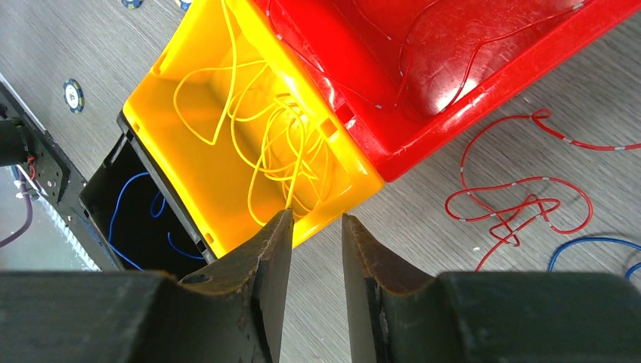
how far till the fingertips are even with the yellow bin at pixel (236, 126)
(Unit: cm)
12 cm
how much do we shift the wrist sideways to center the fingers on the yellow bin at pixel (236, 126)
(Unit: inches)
3 in to the left
